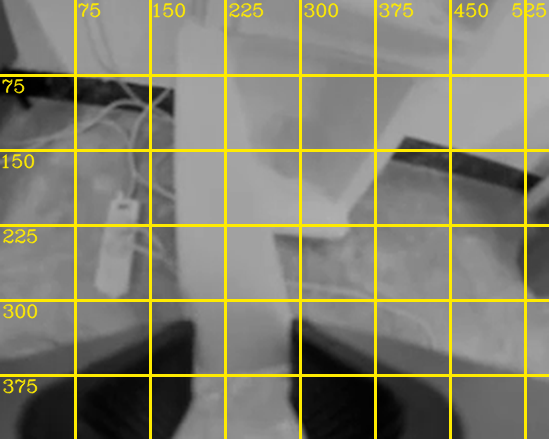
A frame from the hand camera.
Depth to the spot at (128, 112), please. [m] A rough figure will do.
0.65 meters.
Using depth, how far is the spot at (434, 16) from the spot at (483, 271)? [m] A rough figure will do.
0.68 meters.
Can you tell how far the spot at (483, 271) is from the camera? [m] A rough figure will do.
0.69 meters.
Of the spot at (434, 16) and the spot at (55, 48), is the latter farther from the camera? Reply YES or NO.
YES.
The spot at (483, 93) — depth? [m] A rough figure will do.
0.59 meters.
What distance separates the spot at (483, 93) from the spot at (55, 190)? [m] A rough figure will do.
0.99 meters.
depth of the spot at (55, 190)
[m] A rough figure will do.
0.51 meters.
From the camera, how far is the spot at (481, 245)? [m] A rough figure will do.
0.73 meters.
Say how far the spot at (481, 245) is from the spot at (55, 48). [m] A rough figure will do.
1.19 meters.
